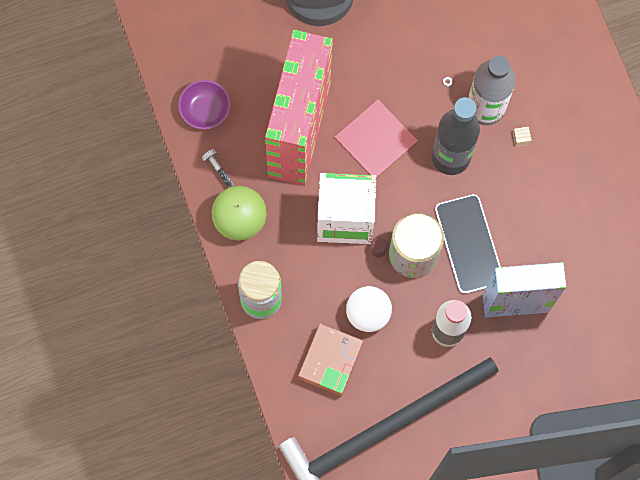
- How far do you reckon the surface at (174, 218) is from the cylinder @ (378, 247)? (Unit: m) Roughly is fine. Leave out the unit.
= 0.8
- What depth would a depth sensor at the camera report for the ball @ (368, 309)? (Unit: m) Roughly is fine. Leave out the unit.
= 2.5
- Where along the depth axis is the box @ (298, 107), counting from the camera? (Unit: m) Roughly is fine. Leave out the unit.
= 2.4
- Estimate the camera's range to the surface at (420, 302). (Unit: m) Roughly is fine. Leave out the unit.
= 2.5
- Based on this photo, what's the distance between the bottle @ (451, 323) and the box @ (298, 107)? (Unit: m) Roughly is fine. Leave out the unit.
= 0.4
